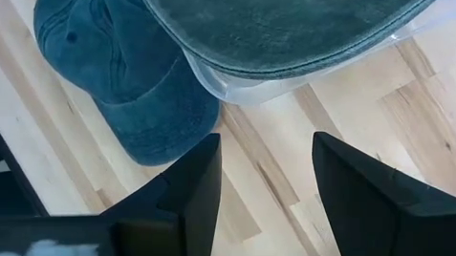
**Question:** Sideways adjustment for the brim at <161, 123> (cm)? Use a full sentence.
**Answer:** To line the gripper up with the brim at <161, 123>, it needs to move 9.9 cm to the left.

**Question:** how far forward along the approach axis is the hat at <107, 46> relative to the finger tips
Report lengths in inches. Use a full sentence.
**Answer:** Counting only the direction the gripper points, the hat at <107, 46> is ahead of the jaw tips by 7.7 in.

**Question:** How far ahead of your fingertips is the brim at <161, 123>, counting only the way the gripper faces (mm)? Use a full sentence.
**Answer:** In the pointing direction, the distance still to close between the jaws and the brim at <161, 123> is 201 mm.

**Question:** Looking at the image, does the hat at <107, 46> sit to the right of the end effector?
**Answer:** No.

